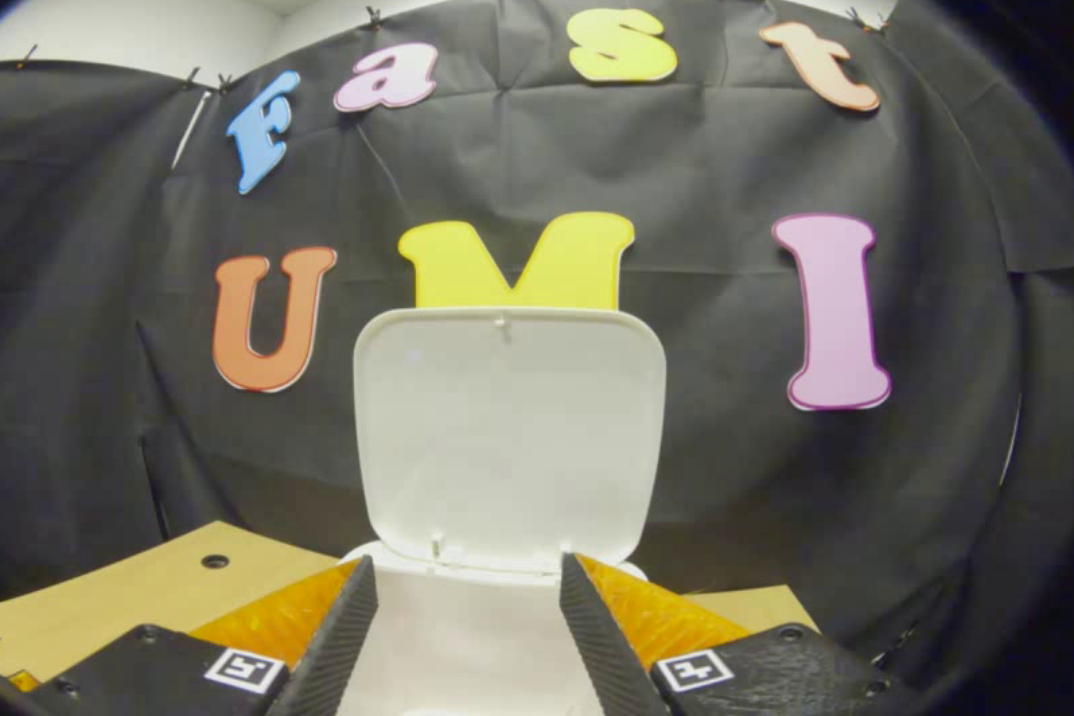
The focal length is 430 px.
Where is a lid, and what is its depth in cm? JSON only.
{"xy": [506, 392], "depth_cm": 25.5}
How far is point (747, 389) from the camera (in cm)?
47.3
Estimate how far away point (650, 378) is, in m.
0.236
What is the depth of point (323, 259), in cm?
69.7
